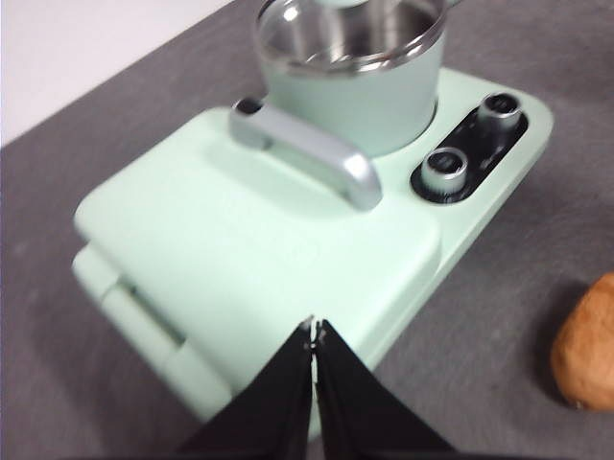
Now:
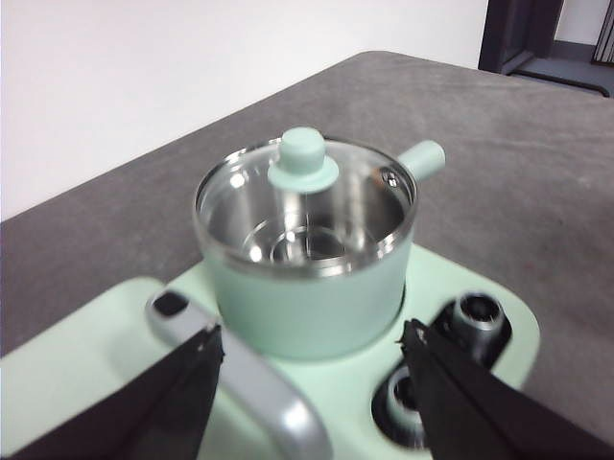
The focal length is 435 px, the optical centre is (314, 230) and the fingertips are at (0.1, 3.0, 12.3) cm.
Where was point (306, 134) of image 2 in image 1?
out of view
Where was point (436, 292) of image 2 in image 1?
[463, 102]
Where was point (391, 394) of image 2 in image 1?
[425, 164]
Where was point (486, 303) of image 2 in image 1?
[508, 99]
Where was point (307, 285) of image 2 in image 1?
[354, 79]
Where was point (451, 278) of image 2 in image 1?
[477, 89]
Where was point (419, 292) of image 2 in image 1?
[449, 105]
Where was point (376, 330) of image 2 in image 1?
[412, 130]
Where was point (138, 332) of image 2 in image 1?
[223, 141]
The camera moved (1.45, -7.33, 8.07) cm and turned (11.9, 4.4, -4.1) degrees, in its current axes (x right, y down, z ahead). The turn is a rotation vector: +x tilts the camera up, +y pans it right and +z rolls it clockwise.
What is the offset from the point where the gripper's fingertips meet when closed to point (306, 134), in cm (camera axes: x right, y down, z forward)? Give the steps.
In image 1: out of view, so can't triangulate
Depth by eye ≈ 29.6 cm
Right of the camera = (x − centre x) × depth / focal length = (306 − 314) × 29.6 / 435 = -0.5 cm
Down from the camera = (y − centre y) × depth / focal length = (134 − 230) × 29.6 / 435 = -6.5 cm
From the fingertips = (right, down, depth) − fingertips = (-0.5, -6.5, 29.6) − (0.1, 3.0, 12.3) = (-0.6, -9.5, 17.3) cm
Would closing now pinch that exact spot? no
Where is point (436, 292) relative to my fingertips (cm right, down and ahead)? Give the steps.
In image 1: (463, 102)
Lens distortion: small
Corrected for the turn = (463, 102) rotated by (-11.9, -4.4, 4.1) degrees = (427, 207)
Parallax in y = 207 − 292 = -85 px
Pixels from centre = 207 − 230 = -23 px
Depth = (focal length × move down − pixels from centre × move ahead) / parallax = (435 × (-7.33) − (-23) × 8.07) / (-85) = (-3188.55 − (-185.61)) / (-85) = -3002.94 / (-85) = 35.3 cm
Right of the camera = (x − centre x) × depth / focal length = (436 − 314) × 35.3 / 435 = 9.9 cm
Down from the camera = (y − centre y) × depth / focal length = (292 − 230) × 35.3 / 435 = 5.0 cm
From the fingertips = (right, down, depth) − fingertips = (9.9, 5.0, 35.3) − (0.1, 3.0, 12.3) = (9.8, 2.0, 23.0) cm
Would closing now pinch that exact spot? no
